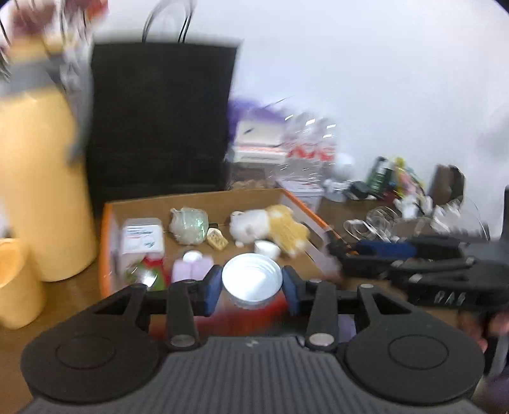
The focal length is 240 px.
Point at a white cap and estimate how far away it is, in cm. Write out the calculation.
Pixel: (193, 256)
Endpoints: (182, 259), (201, 253)
Apparent size = √((201 - 182)² + (259 - 253)²) = 20 px
Actual size ≈ 2.7 cm
Distance = focal length × actual size / apparent size = 240 × 2.7 / 20 = 32.4 cm
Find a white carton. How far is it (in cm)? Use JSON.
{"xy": [143, 242], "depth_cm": 29.7}
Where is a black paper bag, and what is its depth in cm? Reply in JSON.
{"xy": [162, 127], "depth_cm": 35.3}
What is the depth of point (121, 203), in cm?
32.0
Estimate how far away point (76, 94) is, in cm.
17.5
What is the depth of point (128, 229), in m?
0.31
